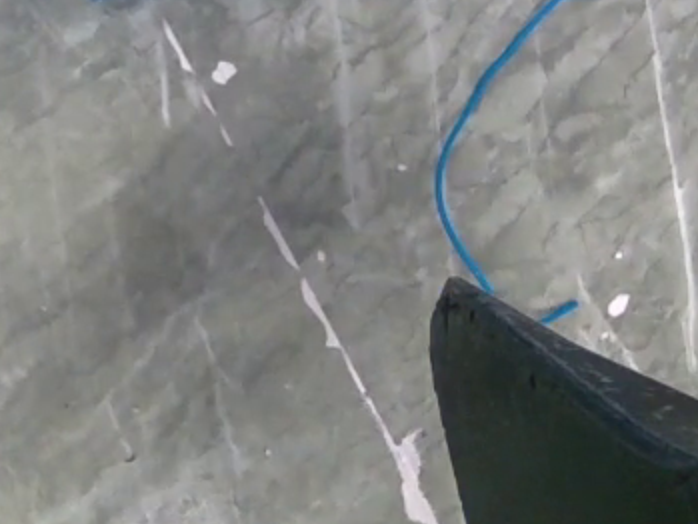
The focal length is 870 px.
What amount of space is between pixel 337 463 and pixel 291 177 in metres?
0.085

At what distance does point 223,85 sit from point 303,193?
4.0cm

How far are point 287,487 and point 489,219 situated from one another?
101 mm

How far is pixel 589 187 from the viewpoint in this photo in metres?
0.283

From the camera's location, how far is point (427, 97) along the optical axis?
266mm

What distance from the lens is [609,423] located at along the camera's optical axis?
9.1cm

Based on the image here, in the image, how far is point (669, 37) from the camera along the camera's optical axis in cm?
29.0

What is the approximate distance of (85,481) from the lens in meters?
0.240

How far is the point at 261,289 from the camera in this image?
253 mm

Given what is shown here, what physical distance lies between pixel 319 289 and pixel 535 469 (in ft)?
0.504

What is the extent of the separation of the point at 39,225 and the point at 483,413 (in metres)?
0.153

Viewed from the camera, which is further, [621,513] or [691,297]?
[691,297]

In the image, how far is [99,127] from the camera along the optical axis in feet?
0.778

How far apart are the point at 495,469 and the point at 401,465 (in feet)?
0.487

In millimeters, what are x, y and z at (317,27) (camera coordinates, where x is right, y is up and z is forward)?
(-10, 70, 255)

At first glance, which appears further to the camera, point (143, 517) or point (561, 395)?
point (143, 517)

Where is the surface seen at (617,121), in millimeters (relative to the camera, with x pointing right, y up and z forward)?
(83, 45, 285)

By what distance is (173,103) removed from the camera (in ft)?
0.798

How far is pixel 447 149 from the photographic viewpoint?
268 mm

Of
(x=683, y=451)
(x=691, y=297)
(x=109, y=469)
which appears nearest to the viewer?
(x=683, y=451)

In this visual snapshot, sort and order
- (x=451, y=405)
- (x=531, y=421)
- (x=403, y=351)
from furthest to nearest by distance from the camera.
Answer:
(x=403, y=351), (x=451, y=405), (x=531, y=421)

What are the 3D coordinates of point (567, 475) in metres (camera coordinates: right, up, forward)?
(0.023, -0.023, 0.099)

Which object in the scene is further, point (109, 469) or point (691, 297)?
point (691, 297)
